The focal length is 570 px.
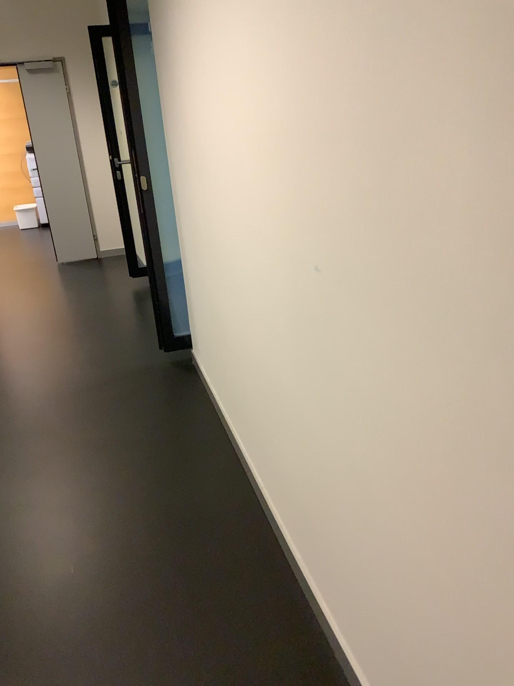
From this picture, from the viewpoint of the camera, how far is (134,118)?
2.96m

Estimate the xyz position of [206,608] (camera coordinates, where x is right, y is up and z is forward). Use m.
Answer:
(-0.15, -0.82, 1.72)

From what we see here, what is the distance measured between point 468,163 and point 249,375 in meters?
1.40

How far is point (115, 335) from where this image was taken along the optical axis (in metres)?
3.95

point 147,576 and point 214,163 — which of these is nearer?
point 147,576

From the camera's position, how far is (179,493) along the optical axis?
226 centimetres

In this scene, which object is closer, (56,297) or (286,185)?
(286,185)

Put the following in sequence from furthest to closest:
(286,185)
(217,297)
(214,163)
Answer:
(217,297)
(214,163)
(286,185)

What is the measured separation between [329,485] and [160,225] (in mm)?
2133

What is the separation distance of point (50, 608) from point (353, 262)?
4.78 feet

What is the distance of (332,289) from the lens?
119cm

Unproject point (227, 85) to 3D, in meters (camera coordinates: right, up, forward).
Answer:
(-0.08, 0.73, 1.67)

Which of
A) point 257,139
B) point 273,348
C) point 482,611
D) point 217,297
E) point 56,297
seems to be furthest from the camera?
point 56,297

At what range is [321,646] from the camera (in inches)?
61.5

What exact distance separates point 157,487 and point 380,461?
1407 mm

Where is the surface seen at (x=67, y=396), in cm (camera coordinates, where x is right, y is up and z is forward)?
(-104, -33, 312)

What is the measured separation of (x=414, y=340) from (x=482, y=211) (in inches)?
10.4

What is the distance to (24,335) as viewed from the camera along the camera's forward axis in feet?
13.5

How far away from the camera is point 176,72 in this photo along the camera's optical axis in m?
2.33

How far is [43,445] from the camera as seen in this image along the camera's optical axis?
2676 millimetres

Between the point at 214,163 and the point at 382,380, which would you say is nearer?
the point at 382,380

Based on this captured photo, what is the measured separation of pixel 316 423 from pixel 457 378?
67cm

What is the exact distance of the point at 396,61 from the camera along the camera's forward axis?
0.81 meters
